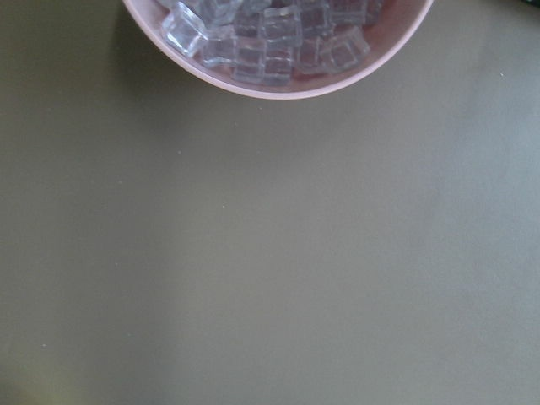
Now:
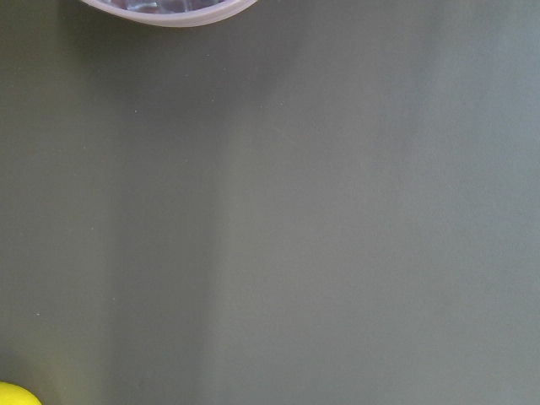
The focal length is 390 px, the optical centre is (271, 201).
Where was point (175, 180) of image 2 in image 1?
[211, 224]
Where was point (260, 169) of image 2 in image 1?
[295, 222]
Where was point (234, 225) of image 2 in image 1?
[263, 273]
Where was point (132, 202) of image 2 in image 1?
[163, 241]
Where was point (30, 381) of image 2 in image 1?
out of view
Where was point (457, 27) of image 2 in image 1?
[488, 116]
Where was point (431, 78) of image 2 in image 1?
[460, 159]
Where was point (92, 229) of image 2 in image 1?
[117, 264]
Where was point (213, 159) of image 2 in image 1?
[251, 208]
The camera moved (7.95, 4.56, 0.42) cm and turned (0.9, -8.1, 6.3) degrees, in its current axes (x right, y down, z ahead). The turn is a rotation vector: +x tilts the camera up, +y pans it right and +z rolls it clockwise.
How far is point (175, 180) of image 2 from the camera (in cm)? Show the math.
In image 1: (211, 224)
Lens distortion: small
Without the rotation = (211, 224) rotated by (-0.9, 8.1, -6.3) degrees = (270, 233)
Shift in x = 270 - 175 = 95 px
Pixels from centre = 270 - 271 = -1 px
Depth = (focal length * move right - pixels from centre * move ahead) / shift = (390 * 7.95 - (-1) * 0.42) / 95 = (3100.5 - (-0.42)) / 95 = 3100.92 / 95 = 32.6 cm
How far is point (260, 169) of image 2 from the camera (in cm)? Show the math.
In image 1: (295, 222)
Lens distortion: small
Without the rotation = (295, 222) rotated by (-0.9, 8.1, -6.3) degrees = (354, 223)
Shift in x = 354 - 260 = 94 px
Pixels from centre = 354 - 271 = 83 px
Depth = (focal length * move right - pixels from centre * move ahead) / shift = (390 * 7.95 - 83 * 0.42) / 94 = (3100.5 - 34.86) / 94 = 3065.64 / 94 = 32.6 cm
